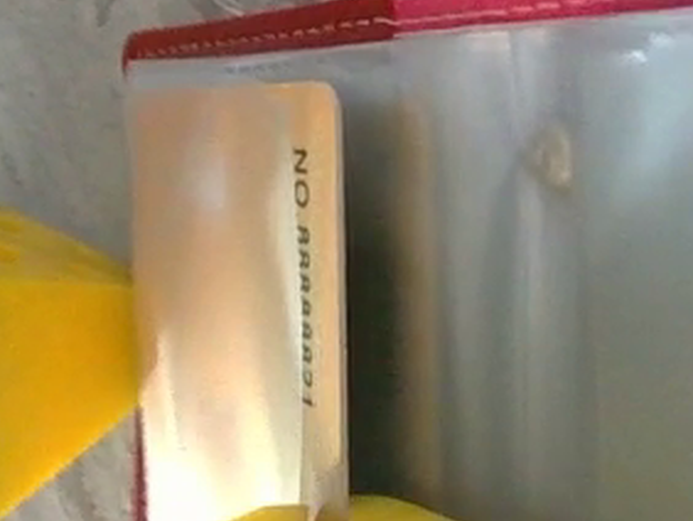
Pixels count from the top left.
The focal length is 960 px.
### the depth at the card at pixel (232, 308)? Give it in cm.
Close to 11.1 cm.

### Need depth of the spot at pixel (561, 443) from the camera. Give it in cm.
It's about 8.7 cm away.

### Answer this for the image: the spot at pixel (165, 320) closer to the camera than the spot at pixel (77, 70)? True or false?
true

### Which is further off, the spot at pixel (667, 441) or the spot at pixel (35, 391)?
The spot at pixel (35, 391) is farther.

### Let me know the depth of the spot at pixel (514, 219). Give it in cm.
The camera is 8.9 cm from the spot at pixel (514, 219).

